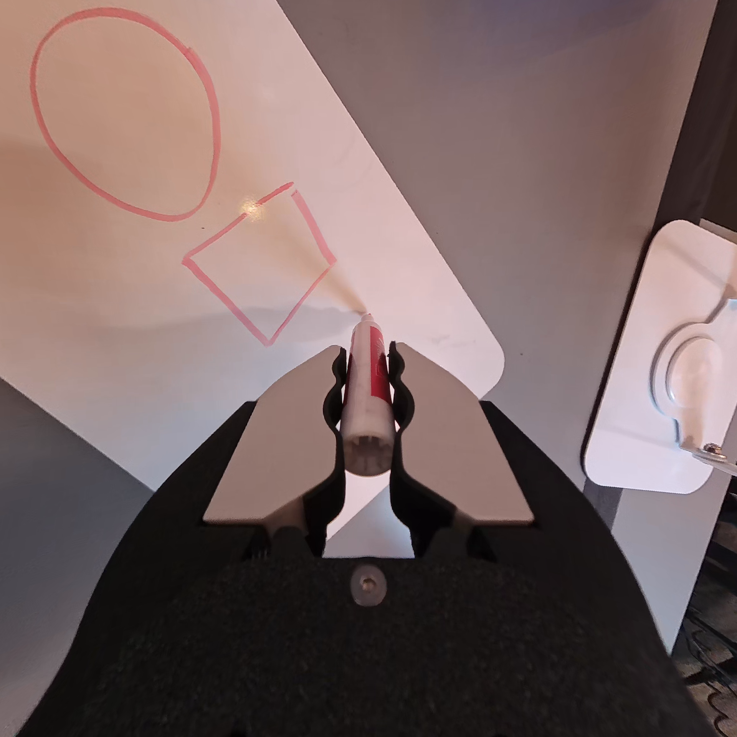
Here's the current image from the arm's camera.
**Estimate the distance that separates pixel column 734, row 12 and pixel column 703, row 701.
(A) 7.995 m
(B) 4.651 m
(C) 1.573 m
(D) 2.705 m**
(D) 2.705 m

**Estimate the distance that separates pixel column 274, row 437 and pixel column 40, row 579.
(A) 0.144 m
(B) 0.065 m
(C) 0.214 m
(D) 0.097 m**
(C) 0.214 m

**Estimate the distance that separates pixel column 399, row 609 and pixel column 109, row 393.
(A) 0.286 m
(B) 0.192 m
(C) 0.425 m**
(B) 0.192 m

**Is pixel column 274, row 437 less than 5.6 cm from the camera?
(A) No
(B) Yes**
(A) No

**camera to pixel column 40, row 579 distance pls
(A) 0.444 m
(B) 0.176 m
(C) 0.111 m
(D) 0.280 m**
(B) 0.176 m

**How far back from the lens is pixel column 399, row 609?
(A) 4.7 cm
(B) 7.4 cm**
(A) 4.7 cm

